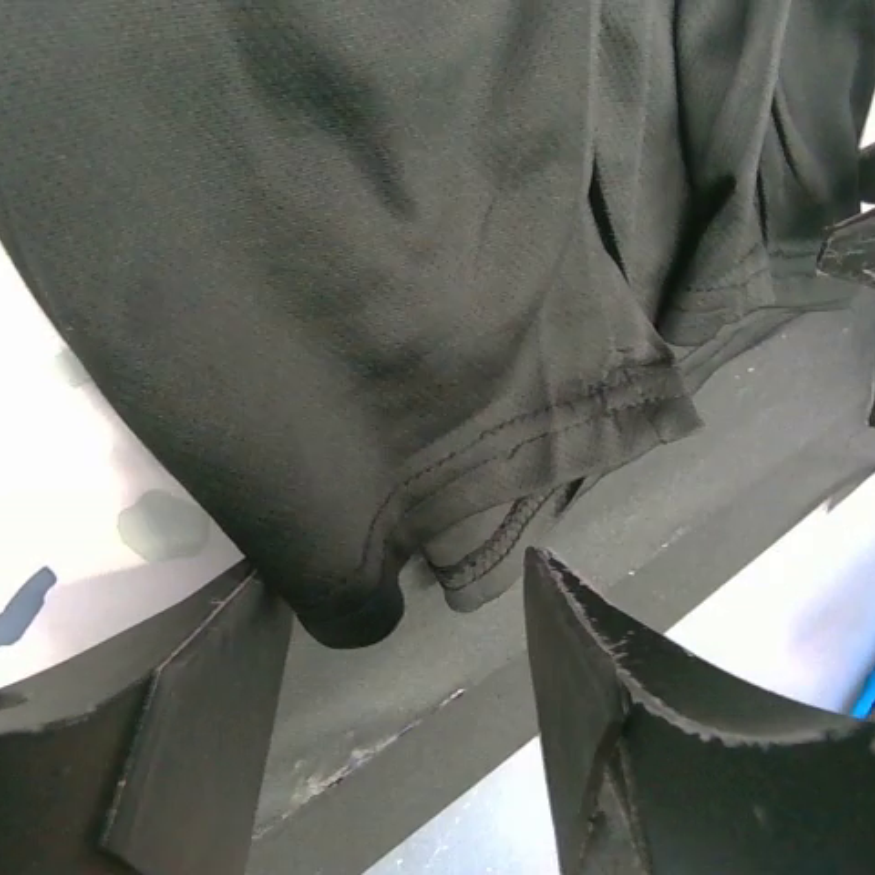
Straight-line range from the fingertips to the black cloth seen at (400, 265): 0.06 m.
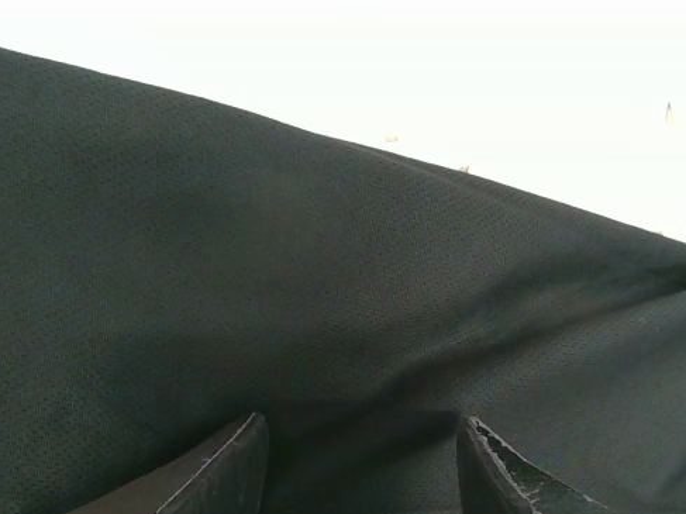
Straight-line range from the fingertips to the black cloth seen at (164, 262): 0.06 m.
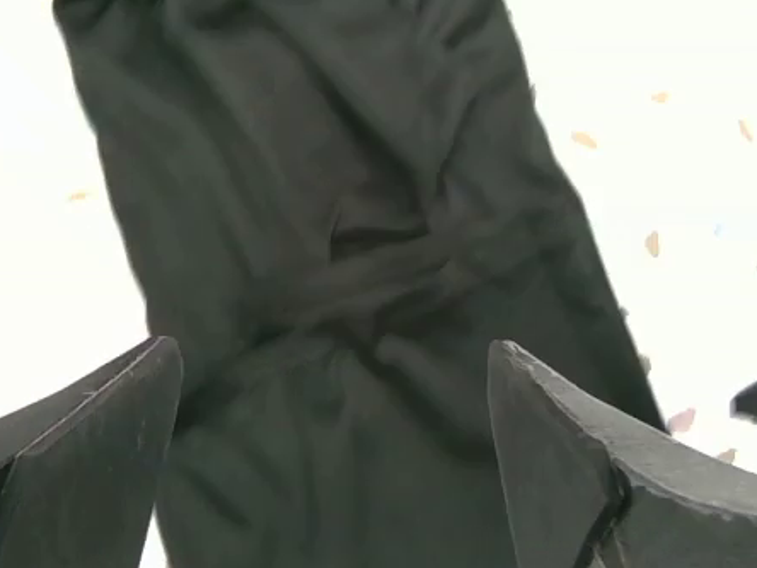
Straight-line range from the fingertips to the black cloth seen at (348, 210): 0.18 m.
